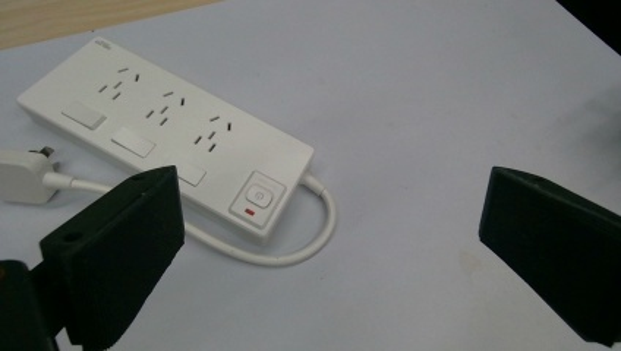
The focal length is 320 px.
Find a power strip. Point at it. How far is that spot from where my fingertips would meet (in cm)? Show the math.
Where the fingertips would meet: pixel (338, 181), depth: about 11.2 cm
Power strip: pixel (109, 98), depth: about 24.7 cm
Forward = object depth - fingertip depth = 24.7 - 11.2 = 13.5 cm
Right of the fingertips: about -16.7 cm
Down from the fingertips: about -6.2 cm
Straight-line distance = sqrt(forward^2 + right^2 + down^2) = sqrt(13.5^2 + (-16.7)^2 + (-6.2)^2) = 22.4 cm
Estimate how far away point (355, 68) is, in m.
0.337
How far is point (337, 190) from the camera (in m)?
0.272
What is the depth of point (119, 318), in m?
0.066
